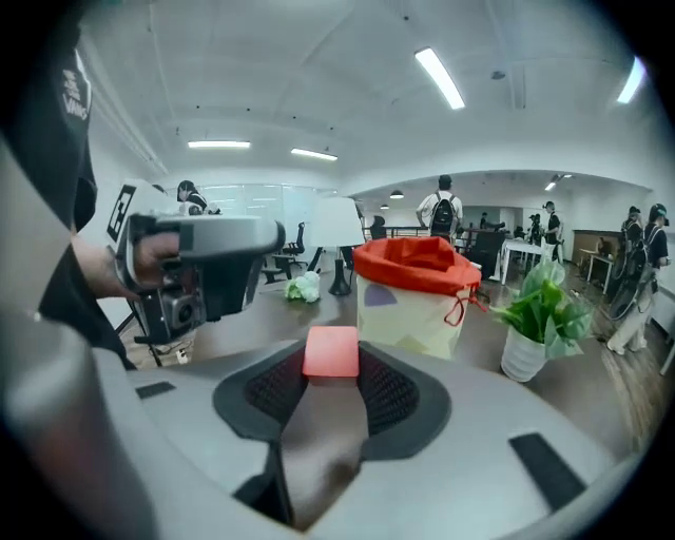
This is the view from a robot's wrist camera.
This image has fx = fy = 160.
How distant is the red block at pixel (331, 350) from the surface at (360, 154)? 5.53m
Which would the camera see as farther away: the surface at (399, 220) or the surface at (435, 308)? The surface at (399, 220)
